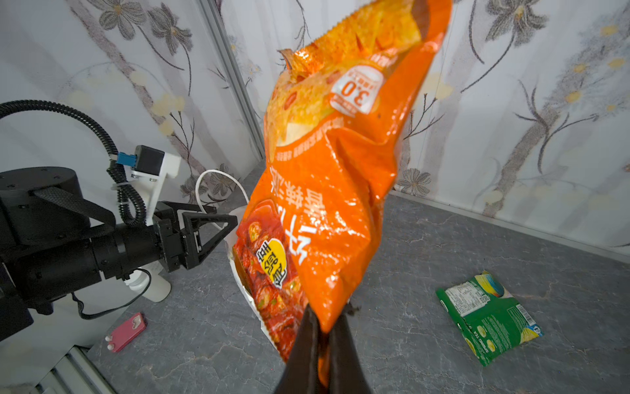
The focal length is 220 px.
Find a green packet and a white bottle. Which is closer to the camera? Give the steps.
Green packet: at (491, 317), depth ≈ 44.5 cm
White bottle: at (153, 286), depth ≈ 55.3 cm
Compare the depths: 44.5 < 55.3
Answer: green packet
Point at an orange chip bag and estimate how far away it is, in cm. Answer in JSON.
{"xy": [334, 171], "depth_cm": 7.4}
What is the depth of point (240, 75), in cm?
72.7
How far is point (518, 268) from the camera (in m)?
0.529
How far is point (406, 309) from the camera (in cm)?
50.3
